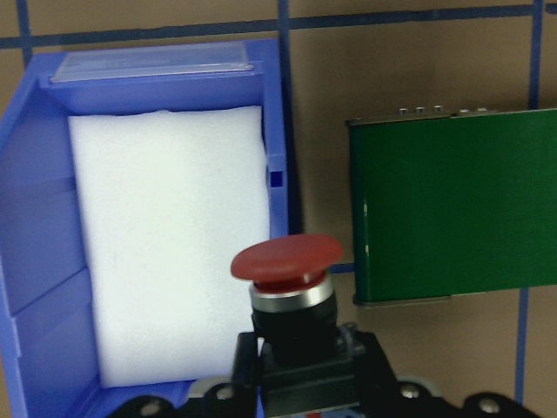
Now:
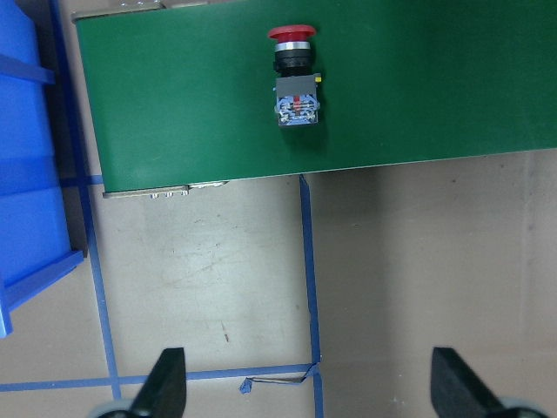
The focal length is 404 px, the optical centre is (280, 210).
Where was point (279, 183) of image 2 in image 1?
hidden
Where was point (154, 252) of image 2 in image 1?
hidden
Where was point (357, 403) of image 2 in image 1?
out of view
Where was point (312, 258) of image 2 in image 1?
[523, 348]
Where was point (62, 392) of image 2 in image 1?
out of view
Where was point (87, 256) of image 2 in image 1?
hidden
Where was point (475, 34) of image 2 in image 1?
out of view
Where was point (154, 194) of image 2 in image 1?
[411, 302]
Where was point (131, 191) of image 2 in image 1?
[391, 299]
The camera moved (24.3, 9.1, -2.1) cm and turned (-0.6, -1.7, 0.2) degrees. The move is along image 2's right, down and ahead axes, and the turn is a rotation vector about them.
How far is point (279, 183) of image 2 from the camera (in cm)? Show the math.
In image 1: hidden, so can't triangulate
Depth by eye ~ 43.7 cm
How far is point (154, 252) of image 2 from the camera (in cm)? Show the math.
In image 1: hidden, so can't triangulate
Depth by eye ~ 45.1 cm
